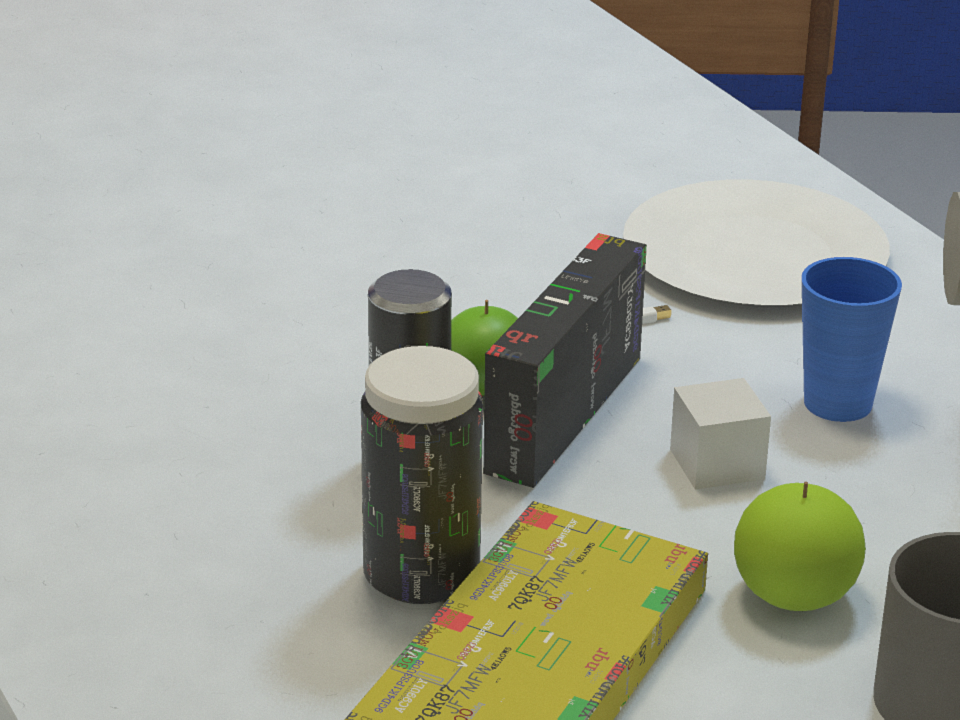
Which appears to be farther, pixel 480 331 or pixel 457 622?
pixel 480 331

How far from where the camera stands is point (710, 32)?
9.327 ft

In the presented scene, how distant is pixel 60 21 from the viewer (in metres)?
2.157

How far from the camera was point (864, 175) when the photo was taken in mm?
3966

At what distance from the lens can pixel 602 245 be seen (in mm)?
1598

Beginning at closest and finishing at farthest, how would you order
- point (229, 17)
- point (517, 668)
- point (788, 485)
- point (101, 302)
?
point (517, 668) < point (788, 485) < point (101, 302) < point (229, 17)

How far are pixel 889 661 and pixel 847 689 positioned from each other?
0.049 meters

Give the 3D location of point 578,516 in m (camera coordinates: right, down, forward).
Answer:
(0.061, 0.096, 1.432)

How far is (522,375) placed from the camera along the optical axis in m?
1.470

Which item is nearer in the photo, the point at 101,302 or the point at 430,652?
the point at 430,652

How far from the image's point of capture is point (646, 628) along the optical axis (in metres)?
1.337

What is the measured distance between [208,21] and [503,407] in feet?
2.634

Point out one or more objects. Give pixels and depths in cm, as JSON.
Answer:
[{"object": "block", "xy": [720, 433], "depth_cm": 149.3}, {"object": "jar", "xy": [421, 473], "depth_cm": 134.6}]

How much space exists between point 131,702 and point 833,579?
0.413m

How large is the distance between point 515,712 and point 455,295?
0.516 meters

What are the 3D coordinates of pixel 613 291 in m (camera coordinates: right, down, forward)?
(0.090, -0.046, 1.561)

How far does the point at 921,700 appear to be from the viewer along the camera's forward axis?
1285 mm

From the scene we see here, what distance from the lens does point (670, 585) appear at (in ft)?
4.502
